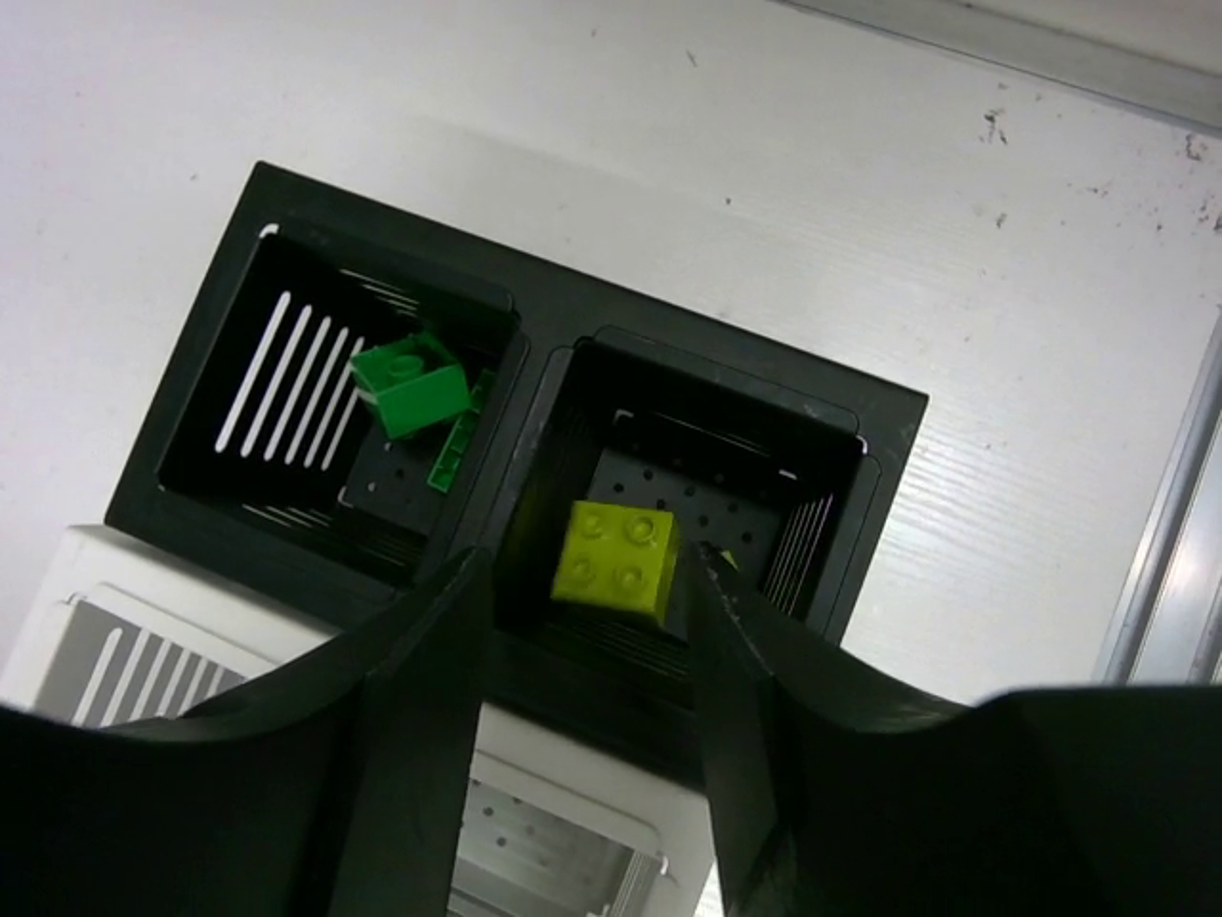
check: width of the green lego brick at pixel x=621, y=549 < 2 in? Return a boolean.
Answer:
True
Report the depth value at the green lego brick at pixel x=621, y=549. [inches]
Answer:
About 9.0 in.
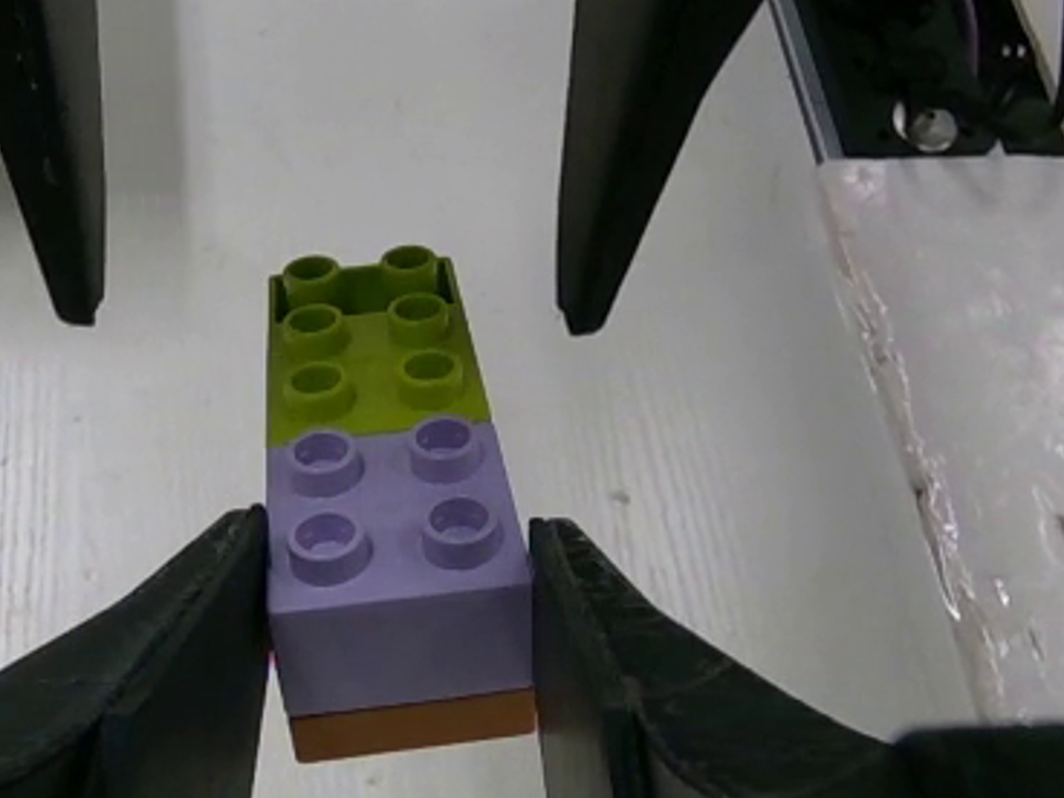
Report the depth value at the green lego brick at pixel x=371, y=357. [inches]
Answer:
About 6.7 in.
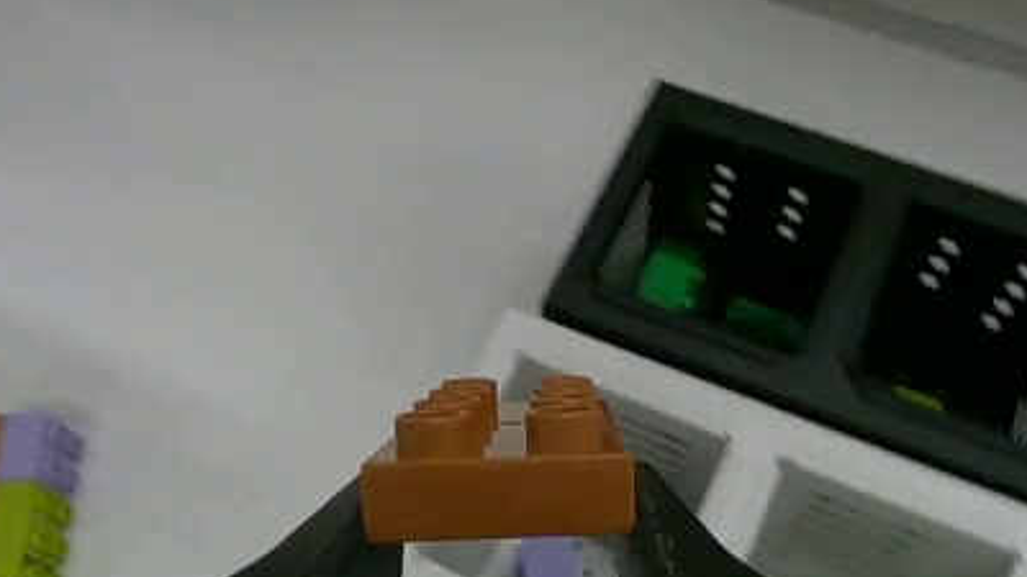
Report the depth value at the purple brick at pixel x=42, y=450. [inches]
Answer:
About 17.3 in.
